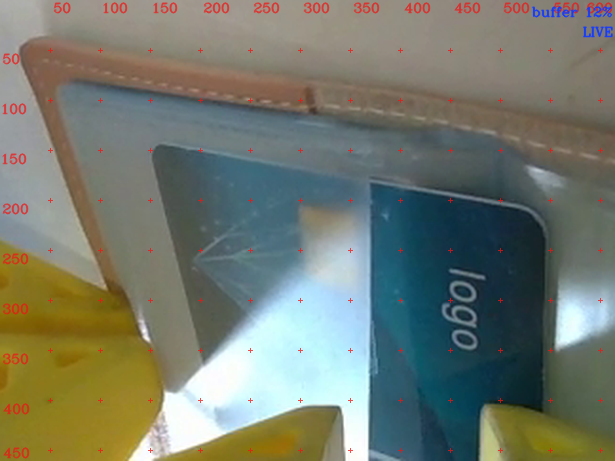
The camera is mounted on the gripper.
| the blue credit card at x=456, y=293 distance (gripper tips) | 2.1 cm |
